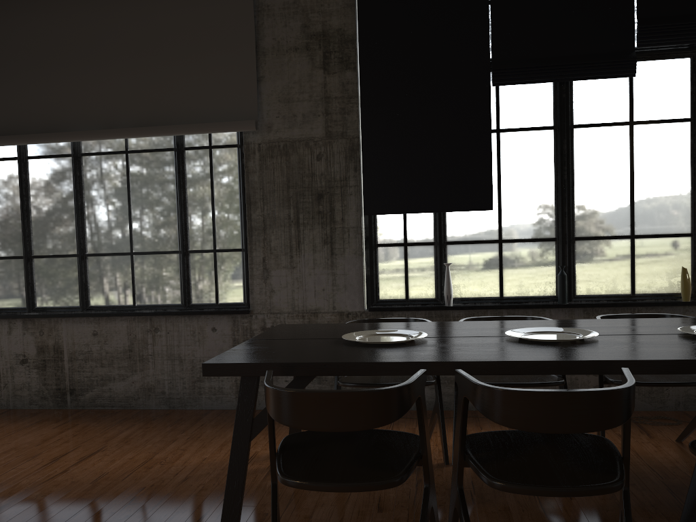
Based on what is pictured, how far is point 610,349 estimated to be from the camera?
123 inches

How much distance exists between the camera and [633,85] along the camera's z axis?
5484mm

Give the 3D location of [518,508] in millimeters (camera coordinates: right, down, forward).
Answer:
(1011, 1346, 3563)

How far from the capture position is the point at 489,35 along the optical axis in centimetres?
563

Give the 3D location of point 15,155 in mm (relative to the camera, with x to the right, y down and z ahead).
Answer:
(-3490, -1305, 6319)

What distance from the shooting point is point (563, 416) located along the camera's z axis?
91.6 inches

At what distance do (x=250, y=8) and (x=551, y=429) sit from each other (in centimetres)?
497

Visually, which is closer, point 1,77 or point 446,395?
point 446,395

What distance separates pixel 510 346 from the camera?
10.8 feet

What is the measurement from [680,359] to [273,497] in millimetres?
2017

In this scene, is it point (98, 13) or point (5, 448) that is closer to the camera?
point (5, 448)

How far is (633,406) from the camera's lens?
2422mm

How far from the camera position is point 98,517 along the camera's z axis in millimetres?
3620

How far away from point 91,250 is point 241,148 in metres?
1.92

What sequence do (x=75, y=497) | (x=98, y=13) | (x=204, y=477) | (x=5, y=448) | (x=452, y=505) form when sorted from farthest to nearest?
1. (x=98, y=13)
2. (x=5, y=448)
3. (x=204, y=477)
4. (x=75, y=497)
5. (x=452, y=505)

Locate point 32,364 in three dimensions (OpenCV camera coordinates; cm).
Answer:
(-330, 88, 631)

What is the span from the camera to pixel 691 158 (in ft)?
17.9

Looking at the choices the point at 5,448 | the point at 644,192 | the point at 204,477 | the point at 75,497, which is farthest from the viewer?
the point at 644,192

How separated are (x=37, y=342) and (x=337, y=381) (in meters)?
3.67

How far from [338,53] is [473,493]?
408cm

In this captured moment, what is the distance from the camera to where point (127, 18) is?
233 inches

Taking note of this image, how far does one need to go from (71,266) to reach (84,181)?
890 mm

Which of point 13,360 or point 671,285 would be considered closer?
point 671,285
